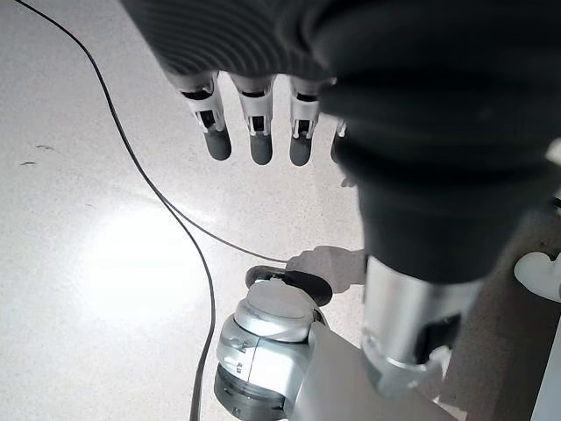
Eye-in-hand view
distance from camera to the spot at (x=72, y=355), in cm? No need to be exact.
61 cm

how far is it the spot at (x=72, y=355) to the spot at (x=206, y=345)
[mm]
299 mm

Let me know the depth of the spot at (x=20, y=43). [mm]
632 mm

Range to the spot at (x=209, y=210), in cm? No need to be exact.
62 cm

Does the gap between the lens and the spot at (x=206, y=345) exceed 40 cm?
yes

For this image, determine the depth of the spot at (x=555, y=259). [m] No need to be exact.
0.67 m

